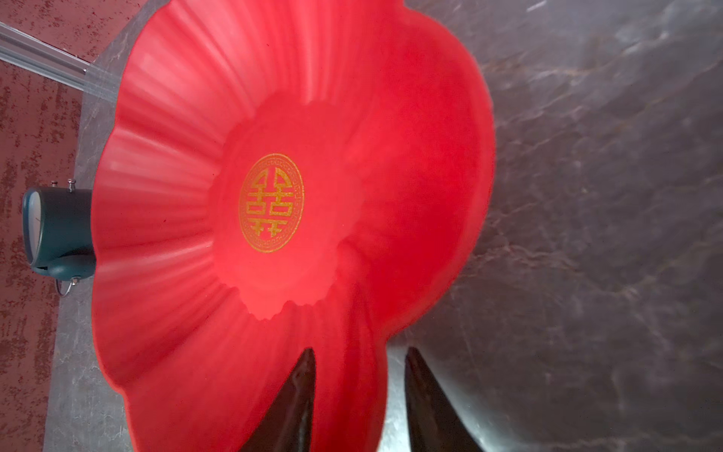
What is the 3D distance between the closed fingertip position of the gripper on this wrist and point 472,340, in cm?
4.8

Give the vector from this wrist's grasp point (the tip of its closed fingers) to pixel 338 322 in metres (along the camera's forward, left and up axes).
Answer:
(0.030, 0.008, 0.003)

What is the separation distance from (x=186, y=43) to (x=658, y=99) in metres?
0.232

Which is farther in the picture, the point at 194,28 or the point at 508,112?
the point at 194,28

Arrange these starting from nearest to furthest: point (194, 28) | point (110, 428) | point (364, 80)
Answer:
point (364, 80), point (194, 28), point (110, 428)

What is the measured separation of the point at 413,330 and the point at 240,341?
107 millimetres

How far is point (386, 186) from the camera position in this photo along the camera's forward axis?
0.123 metres

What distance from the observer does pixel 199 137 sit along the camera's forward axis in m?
0.190

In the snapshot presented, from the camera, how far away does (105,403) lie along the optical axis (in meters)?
0.260

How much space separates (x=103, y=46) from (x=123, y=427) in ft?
1.656

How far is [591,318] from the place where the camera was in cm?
8.5

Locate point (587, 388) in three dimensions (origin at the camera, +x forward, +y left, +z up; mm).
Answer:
(84, -76, -52)

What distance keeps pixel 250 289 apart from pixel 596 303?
0.171m

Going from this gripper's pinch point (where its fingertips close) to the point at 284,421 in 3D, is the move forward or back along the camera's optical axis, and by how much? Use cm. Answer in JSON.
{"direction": "back", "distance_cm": 3.1}

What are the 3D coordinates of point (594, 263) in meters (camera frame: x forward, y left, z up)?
(0.086, -0.080, -0.014)

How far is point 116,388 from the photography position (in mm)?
140

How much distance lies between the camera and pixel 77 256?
0.259m

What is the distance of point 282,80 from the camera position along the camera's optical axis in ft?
0.529

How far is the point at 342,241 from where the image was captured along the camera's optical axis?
13.4 centimetres

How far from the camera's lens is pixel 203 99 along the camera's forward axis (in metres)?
0.179

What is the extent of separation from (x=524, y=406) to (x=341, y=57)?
0.162 metres

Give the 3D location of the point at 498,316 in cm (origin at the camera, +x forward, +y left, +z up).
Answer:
(9.8, -5.4, -3.5)

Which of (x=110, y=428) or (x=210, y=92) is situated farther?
(x=110, y=428)

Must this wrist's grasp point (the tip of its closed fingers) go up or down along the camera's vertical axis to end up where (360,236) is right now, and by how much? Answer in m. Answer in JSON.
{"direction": "up", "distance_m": 0.042}

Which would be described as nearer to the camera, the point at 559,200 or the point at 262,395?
the point at 559,200

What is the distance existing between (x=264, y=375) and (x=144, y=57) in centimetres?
20.3

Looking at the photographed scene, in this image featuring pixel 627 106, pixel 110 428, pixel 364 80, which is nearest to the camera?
pixel 627 106
